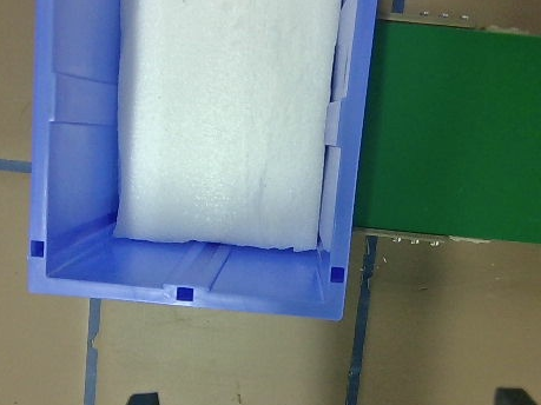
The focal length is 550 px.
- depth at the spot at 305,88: 0.43 m.
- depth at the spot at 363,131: 0.39 m.
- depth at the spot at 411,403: 0.49 m.
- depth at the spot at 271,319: 0.49 m.
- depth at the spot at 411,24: 0.38 m.
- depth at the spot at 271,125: 0.43 m.
